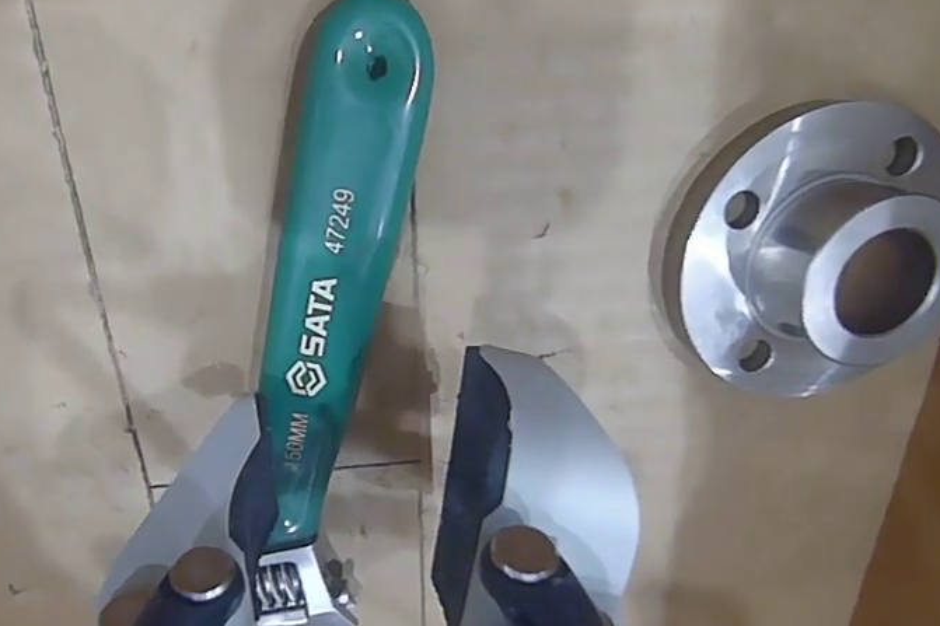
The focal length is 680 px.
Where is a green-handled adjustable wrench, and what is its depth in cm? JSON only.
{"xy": [369, 88], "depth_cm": 10.6}
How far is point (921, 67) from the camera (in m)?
0.12
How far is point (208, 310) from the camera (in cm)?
13.1
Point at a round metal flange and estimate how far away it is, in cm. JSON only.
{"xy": [823, 252], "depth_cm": 10.5}
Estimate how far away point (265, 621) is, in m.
0.15
